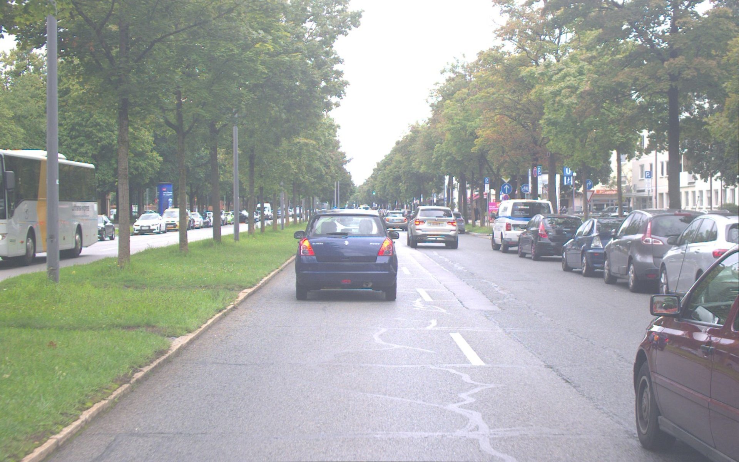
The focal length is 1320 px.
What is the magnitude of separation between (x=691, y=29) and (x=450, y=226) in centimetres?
1862

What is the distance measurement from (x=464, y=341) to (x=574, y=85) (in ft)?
83.3

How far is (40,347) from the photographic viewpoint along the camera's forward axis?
1199 cm

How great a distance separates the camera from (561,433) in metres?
9.11

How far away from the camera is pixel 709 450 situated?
7090mm

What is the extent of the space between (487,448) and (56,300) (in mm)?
10183

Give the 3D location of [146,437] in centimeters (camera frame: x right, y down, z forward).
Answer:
(-148, 141, 886)

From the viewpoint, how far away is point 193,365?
1278cm

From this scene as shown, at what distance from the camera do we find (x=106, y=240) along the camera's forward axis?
44.5m

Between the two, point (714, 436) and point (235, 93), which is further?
point (235, 93)

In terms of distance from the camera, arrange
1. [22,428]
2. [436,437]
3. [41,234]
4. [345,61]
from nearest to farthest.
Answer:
[22,428] → [436,437] → [41,234] → [345,61]

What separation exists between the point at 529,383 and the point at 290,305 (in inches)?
359

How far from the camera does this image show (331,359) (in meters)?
13.4

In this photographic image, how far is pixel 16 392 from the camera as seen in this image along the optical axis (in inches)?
368

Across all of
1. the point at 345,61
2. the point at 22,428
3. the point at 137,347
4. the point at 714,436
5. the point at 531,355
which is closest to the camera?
the point at 714,436

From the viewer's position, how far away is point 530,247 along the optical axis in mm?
43656

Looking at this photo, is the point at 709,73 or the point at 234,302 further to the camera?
the point at 709,73

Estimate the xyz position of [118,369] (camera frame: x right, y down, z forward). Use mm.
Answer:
(-2054, 1170, 10893)

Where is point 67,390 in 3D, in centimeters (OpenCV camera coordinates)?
(-218, 118, 958)

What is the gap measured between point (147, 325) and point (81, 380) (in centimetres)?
473

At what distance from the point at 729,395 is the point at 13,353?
6.77m

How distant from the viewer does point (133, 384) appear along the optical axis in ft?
35.2

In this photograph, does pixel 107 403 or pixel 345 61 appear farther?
pixel 345 61
